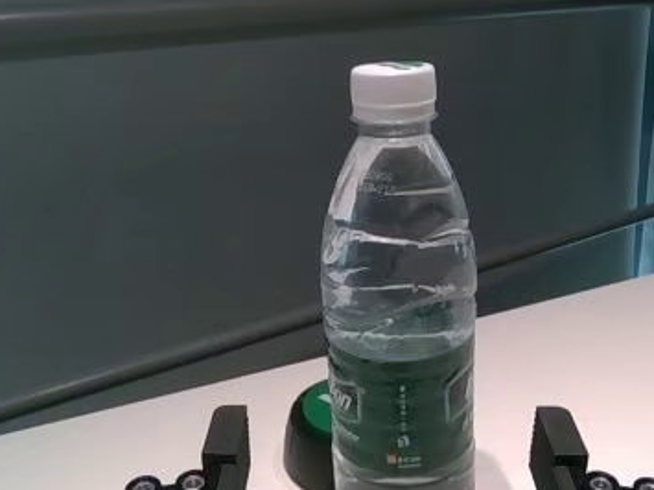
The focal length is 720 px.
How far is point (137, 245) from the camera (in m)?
0.95
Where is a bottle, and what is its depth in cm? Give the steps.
Position in the image: (398, 242)
Opposite edges: (323, 312), (474, 312)
Size in pixels = 474 - 323 = 151 px
Real size ≈ 6.1 cm
Depth = focal length * real size / size in pixels = 720 * 6.1 / 151 = 29.1 cm
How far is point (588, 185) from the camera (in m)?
1.36
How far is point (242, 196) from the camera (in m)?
1.00
